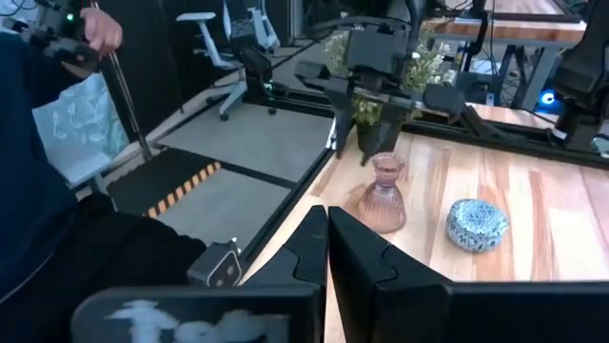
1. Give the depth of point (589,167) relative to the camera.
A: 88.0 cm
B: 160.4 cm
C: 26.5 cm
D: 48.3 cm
D
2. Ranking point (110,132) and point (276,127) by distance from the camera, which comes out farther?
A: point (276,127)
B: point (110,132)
A
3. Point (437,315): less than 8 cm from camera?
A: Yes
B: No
A
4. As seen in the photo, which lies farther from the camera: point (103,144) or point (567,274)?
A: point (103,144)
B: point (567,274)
A
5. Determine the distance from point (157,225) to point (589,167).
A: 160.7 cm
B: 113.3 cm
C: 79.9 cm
C
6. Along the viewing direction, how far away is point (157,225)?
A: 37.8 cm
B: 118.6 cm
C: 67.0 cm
C
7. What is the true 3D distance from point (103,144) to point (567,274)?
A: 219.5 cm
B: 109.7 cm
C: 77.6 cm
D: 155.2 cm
A
